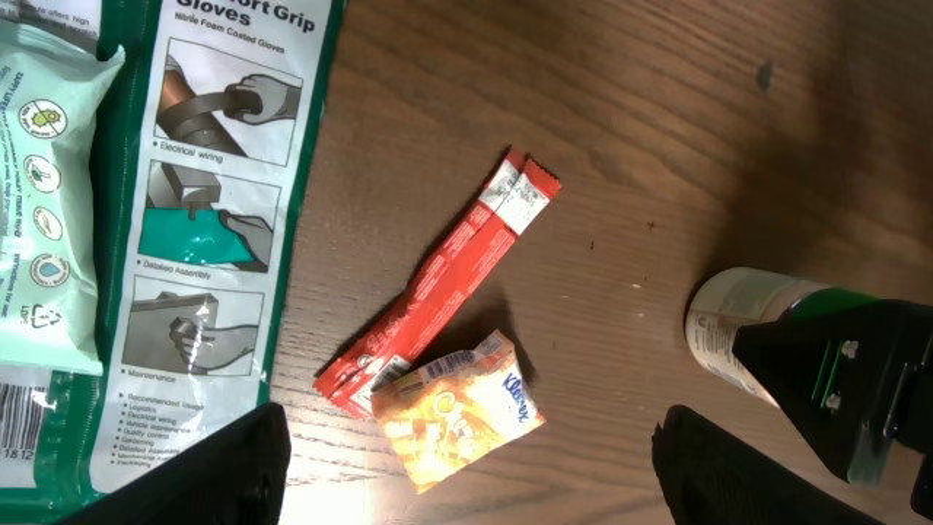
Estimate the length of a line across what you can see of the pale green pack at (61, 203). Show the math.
Physical size ≈ 12.3 cm
Edges: (61, 40), (61, 369)
Apparent size = 369 − 40 = 329 px
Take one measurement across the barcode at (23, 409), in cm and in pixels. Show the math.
Physical size ≈ 2.6 cm
Edges: (23, 387), (23, 448)
Apparent size = 448 − 387 = 61 px
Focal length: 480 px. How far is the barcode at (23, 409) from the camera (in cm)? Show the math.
Depth = focal length × physical size / apparent size = 480 × 2.6 / 61 = 20.5 cm
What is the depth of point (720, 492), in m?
0.073
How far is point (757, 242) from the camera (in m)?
0.291
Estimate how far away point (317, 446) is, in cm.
24.0
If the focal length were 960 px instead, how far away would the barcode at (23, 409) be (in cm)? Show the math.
Depth = focal length × physical size / apparent size = 960 × 2.6 / 61 = 40.9 cm
